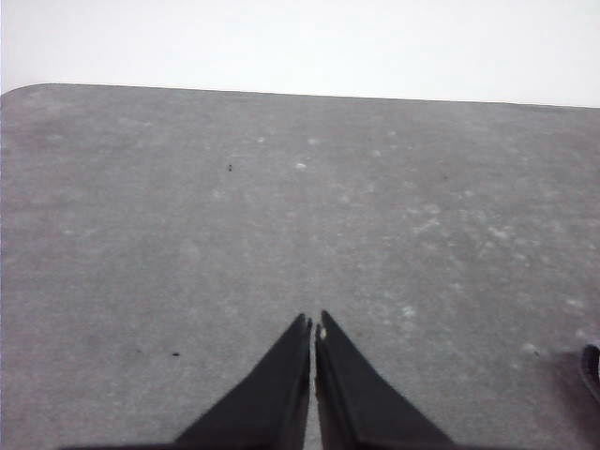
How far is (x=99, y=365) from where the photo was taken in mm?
243

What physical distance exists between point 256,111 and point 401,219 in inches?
12.96

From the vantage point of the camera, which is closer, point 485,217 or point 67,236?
point 67,236

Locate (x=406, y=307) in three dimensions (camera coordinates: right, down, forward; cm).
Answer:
(6.6, 5.8, 29.6)

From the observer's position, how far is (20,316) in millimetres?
270

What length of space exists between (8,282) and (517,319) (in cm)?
35.1

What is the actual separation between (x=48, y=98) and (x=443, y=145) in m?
0.563

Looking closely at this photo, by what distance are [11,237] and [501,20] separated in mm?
710

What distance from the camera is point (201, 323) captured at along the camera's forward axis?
273 millimetres

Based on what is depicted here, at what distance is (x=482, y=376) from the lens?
0.824 ft

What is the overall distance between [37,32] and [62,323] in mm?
574

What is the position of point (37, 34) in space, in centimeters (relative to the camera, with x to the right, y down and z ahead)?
(-41.4, -28.7, 64.2)

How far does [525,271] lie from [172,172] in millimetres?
346

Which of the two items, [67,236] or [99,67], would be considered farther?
[99,67]

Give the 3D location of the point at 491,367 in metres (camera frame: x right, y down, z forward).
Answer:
(0.108, 0.086, 0.258)

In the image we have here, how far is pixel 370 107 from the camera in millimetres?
678

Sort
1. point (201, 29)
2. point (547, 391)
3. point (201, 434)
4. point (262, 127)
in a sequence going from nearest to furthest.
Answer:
point (201, 434) → point (547, 391) → point (262, 127) → point (201, 29)

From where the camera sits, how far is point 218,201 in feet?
1.325

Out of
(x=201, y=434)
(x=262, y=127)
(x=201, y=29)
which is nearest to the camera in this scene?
(x=201, y=434)

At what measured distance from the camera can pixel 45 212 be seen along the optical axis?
370 millimetres

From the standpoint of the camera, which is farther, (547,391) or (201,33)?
(201,33)

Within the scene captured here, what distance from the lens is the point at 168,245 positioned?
34.2 centimetres

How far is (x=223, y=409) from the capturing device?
7.7 cm
